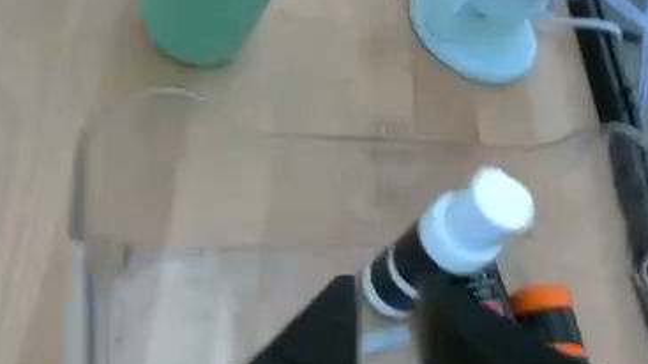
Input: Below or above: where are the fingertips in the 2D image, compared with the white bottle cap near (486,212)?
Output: below
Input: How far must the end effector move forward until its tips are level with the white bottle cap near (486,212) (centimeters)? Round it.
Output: 10
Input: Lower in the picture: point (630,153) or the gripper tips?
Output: the gripper tips
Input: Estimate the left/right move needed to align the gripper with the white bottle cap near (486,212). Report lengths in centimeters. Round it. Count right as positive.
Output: +5
